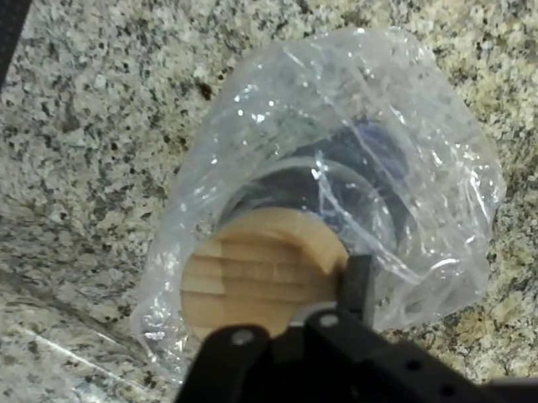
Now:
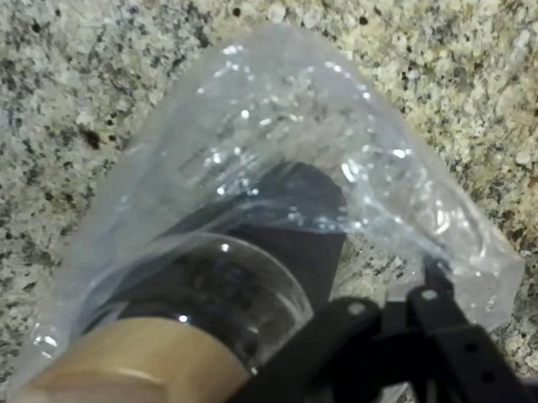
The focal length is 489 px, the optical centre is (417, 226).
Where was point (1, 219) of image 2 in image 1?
[127, 156]
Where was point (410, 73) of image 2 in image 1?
[484, 44]
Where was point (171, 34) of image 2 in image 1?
[277, 1]
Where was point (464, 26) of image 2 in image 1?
out of view
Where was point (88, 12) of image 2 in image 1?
out of view
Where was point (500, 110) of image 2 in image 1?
out of view
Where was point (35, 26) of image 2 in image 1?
out of view
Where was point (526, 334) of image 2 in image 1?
out of view
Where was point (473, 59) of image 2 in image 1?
out of view
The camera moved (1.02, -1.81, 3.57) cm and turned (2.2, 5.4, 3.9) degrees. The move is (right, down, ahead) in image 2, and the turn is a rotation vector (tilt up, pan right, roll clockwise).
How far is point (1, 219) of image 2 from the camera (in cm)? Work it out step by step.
Same point in image 1: (127, 156)
Lens distortion: small
Corrected for the turn = (127, 156) rotated by (-2.2, -5.4, -3.9) degrees = (58, 194)
Parallax in x = 58 - 1 = 57 px
Pixels from centre = 58 - 417 = -359 px
Depth = (focal length · move right - pixels from centre · move ahead) / parallax = (489 · 1.02 - (-359) · 3.57) / 57 = (498.78 - (-1281.63)) / 57 = 1780.41 / 57 = 31.2 cm
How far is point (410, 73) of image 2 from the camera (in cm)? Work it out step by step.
Same point in image 1: (484, 44)
Lens distortion: small
Corrected for the turn = (484, 44) rotated by (-2.2, -5.4, -3.9) degrees = (425, 64)
Parallax in x = 425 - 410 = 15 px
Pixels from centre = 425 - 417 = 8 px
Depth = (focal length · move right - pixels from centre · move ahead) / parallax = (489 · 1.02 - 8 · 3.57) / 15 = (498.78 - 28.56) / 15 = 470.22 / 15 = 31.3 cm
